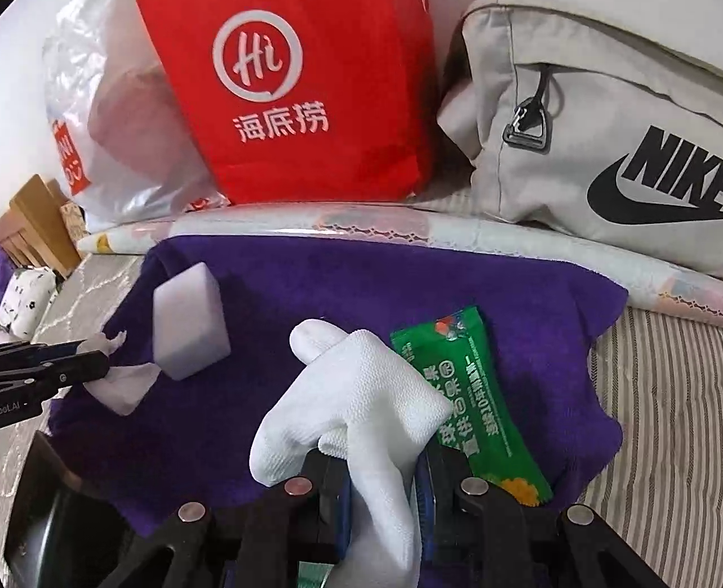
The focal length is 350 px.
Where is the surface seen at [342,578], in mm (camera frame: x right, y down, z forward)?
(-6, 68, 63)

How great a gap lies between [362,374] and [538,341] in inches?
4.30

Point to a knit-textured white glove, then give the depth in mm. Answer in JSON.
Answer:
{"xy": [373, 398], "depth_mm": 107}

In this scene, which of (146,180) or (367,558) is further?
(146,180)

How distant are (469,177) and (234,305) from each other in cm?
23.7

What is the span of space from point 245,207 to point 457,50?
23.4cm

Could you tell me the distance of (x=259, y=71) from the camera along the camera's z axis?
23.2 cm

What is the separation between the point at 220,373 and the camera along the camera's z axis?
0.723 ft

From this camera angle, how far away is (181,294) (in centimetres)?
23.8

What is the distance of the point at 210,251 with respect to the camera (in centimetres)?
27.0

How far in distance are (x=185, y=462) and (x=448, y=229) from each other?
226 millimetres

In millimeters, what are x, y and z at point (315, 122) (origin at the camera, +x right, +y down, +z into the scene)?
(-39, -142, 259)

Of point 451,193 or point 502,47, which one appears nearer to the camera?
point 502,47

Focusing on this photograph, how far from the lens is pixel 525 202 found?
215 millimetres

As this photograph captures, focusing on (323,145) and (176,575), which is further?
(323,145)

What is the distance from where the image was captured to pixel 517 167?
20.8cm

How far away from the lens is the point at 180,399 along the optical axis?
0.212 m

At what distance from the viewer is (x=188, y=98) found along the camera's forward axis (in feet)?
0.882
